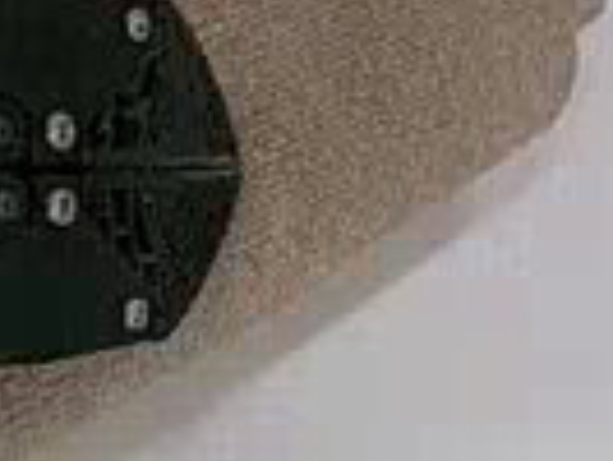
At what distance from the camera does the surface at (587, 103) appear?
A) 57.1 cm
B) 33.2 cm
B

Tell me if the surface at (371, 435) is nearer to the camera than 13 cm.
A) No
B) Yes
A

Could you work out the distance between the surface at (53, 412) and the surface at (191, 329)?
A) 3.2 cm
B) 1.7 cm
A

